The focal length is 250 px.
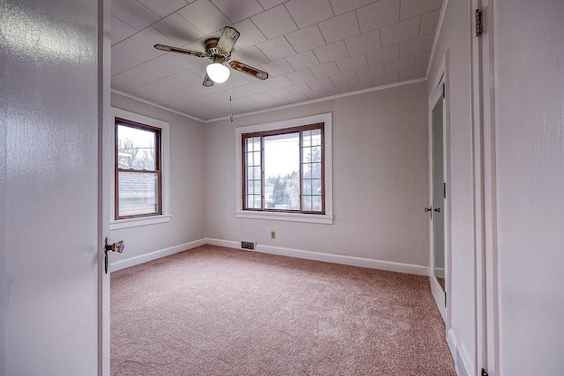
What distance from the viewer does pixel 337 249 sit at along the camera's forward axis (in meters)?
3.80

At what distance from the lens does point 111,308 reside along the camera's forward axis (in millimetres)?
2412

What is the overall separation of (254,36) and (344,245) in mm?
2953

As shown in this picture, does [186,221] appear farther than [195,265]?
Yes

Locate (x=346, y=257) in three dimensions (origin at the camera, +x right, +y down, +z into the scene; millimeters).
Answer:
(968, 1048, 3714)

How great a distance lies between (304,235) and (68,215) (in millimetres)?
3501

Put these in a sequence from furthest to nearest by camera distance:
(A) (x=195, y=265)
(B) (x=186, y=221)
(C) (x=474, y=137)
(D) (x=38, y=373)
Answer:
(B) (x=186, y=221), (A) (x=195, y=265), (C) (x=474, y=137), (D) (x=38, y=373)

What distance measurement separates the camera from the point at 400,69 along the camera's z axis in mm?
2936

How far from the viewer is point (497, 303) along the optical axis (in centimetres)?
97

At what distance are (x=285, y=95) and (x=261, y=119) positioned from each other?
2.79 ft

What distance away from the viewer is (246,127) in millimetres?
4590

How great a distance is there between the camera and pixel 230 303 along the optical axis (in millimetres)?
2545

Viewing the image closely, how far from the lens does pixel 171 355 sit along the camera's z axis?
176 centimetres

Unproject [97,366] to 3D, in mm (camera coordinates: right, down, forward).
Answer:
(-694, 670, 929)

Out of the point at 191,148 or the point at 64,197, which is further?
the point at 191,148

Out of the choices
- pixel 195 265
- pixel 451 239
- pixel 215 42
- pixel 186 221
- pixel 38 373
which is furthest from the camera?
pixel 186 221

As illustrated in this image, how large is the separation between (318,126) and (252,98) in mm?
1132

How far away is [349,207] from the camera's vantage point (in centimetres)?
371

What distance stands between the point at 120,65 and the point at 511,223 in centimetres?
360

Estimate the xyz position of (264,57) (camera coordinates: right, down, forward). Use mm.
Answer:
(-183, -1398, 2635)

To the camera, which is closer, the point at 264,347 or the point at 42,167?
the point at 42,167

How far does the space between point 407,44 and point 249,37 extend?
1.55m

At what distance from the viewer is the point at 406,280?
3.08 meters
